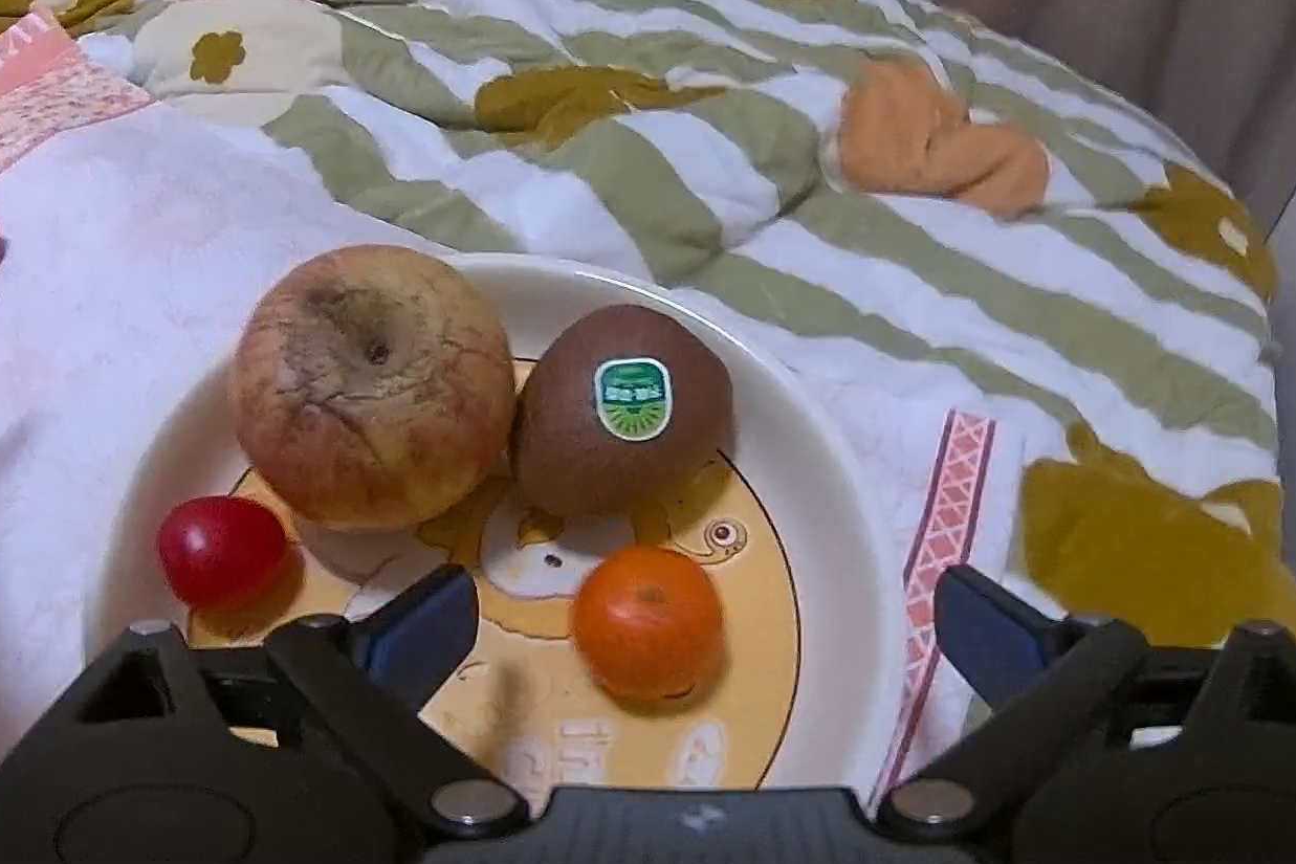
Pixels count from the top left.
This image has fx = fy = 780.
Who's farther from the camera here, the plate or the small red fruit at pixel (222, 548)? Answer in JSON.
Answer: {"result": "plate"}
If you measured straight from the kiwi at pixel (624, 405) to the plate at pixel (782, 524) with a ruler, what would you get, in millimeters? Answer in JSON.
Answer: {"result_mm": 58}
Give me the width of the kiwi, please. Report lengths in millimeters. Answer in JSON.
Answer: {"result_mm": 61}
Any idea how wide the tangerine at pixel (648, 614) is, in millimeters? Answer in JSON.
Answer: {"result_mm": 35}
